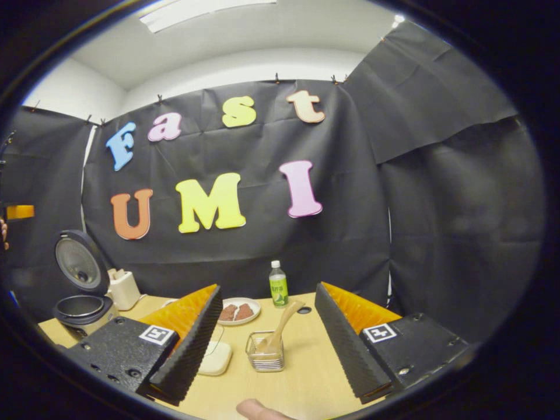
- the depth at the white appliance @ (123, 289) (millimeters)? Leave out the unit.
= 522
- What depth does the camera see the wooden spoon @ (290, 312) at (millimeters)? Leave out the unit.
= 356
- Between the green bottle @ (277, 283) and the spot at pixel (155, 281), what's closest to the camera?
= green bottle @ (277, 283)
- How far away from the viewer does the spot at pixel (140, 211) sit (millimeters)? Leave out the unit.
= 827
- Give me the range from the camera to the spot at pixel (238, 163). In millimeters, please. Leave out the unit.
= 918
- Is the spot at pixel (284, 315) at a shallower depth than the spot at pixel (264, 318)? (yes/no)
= Yes.
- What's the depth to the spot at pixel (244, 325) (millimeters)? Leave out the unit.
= 509
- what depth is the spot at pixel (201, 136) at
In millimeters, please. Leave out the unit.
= 900
